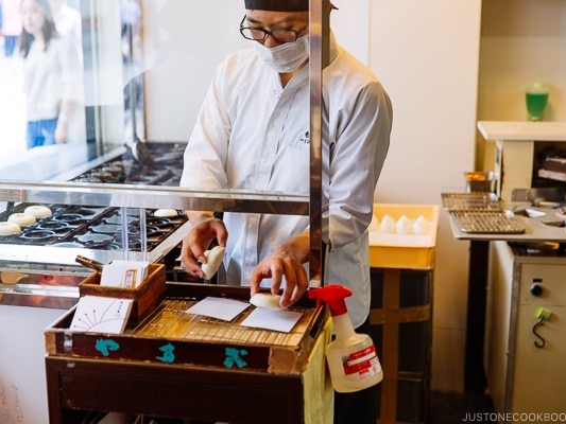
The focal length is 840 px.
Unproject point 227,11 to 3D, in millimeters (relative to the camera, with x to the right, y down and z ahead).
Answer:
(-123, -447, 1870)

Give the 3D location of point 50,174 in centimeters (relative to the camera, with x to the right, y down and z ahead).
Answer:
(-57, -9, 205)

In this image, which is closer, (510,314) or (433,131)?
(510,314)

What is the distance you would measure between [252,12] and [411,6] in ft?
6.16

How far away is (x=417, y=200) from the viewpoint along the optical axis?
367cm

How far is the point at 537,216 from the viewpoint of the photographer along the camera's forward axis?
2997mm

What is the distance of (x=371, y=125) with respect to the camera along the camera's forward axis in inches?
73.4

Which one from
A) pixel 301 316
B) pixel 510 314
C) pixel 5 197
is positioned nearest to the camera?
pixel 301 316

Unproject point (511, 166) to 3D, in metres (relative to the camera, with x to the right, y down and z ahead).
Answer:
(0.87, -0.17, 3.19)

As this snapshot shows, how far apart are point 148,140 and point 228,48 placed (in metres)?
0.61

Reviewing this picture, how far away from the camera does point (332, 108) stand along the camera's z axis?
187 centimetres

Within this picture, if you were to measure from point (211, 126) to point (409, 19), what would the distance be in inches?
71.3

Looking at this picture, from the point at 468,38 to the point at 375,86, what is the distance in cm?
175

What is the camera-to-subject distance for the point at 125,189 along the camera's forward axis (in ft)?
5.97

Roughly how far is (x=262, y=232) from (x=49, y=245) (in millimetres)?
579

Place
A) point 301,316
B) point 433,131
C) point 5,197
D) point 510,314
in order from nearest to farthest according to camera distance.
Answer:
point 301,316 < point 5,197 < point 510,314 < point 433,131

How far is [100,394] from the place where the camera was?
1.51m

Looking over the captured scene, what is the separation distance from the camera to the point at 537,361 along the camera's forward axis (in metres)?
2.88

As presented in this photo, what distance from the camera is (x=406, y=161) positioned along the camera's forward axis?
363 cm

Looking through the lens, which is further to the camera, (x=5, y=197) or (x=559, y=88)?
(x=559, y=88)

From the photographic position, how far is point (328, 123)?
65.0 inches

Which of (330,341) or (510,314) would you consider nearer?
(330,341)

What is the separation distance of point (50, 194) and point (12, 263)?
0.32 metres
